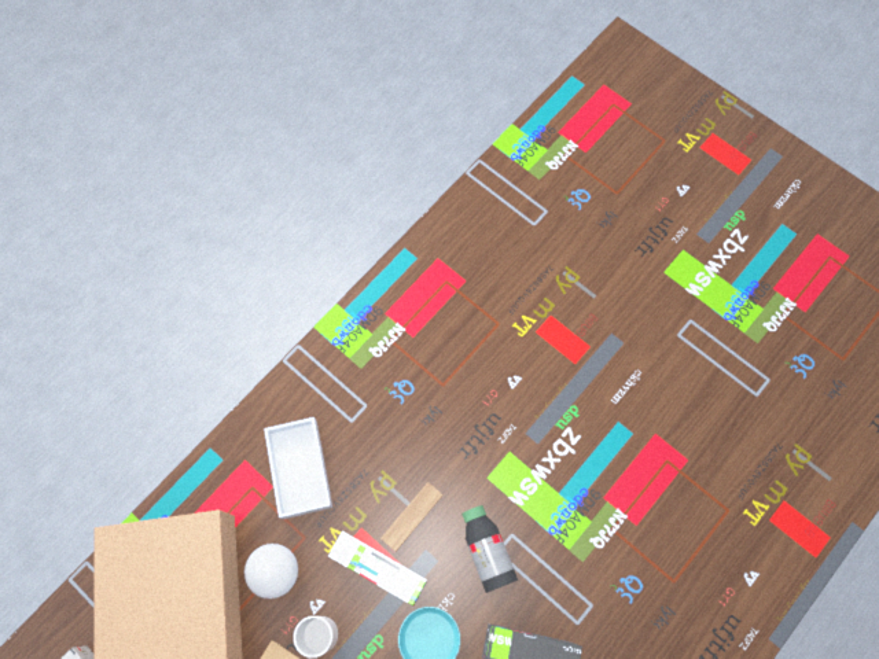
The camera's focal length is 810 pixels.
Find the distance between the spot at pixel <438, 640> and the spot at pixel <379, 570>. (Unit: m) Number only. 0.117
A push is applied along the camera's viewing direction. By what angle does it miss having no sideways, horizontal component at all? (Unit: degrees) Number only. 19
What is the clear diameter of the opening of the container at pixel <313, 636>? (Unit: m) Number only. 0.043
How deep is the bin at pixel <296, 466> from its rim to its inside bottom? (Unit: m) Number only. 0.023
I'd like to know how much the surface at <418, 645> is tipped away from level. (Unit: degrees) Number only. 0
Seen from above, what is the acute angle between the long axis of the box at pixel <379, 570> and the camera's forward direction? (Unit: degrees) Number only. 58
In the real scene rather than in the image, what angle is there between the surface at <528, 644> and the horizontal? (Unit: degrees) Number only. 0
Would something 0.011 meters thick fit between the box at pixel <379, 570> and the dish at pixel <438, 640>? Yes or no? no
